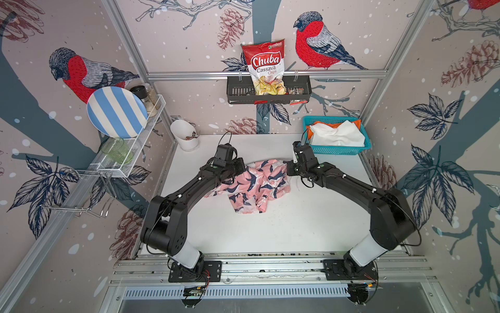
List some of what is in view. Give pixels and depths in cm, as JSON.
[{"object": "white ceramic cup", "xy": [185, 133], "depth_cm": 109.8}]
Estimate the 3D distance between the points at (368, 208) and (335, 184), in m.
0.115
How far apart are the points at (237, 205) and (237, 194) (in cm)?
6.2
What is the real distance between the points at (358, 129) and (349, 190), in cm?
70.8
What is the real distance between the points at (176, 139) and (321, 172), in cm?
80.9
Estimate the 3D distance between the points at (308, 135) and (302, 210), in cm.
42.8
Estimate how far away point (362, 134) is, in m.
1.081
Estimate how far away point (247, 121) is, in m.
1.222
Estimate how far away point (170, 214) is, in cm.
49.3
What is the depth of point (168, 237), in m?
0.447
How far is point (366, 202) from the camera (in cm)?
49.2
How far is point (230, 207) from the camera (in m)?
0.927
